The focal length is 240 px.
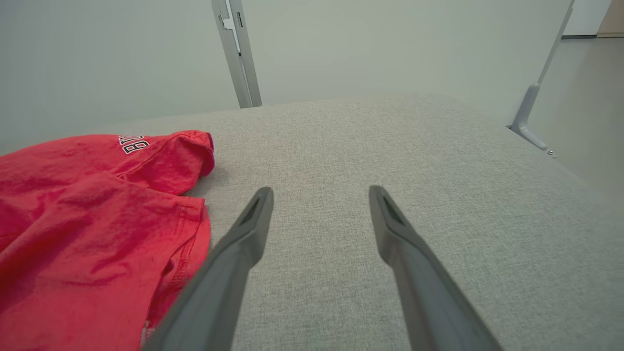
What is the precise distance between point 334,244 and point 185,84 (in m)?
0.668

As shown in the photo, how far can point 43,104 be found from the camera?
2.120ft

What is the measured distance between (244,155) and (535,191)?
1.039 ft

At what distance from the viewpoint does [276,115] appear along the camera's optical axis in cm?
39.0

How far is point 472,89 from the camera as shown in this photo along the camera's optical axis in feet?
2.467

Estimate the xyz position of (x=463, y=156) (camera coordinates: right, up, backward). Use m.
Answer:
(0.182, 0.021, -0.281)

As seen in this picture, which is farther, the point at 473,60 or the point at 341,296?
the point at 473,60

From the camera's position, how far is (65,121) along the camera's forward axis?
68.5 cm

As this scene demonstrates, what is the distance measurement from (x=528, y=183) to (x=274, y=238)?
0.870ft

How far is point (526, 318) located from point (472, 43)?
0.759 m

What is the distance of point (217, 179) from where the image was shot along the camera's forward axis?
0.870ft

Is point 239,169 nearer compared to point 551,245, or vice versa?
point 551,245

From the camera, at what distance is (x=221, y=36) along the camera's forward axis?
1.969ft

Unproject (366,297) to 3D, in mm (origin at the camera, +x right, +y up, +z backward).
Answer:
(39, -86, -166)

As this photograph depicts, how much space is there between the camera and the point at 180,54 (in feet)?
2.017

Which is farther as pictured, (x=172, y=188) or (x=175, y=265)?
(x=172, y=188)

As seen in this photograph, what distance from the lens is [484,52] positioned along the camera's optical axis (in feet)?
2.234
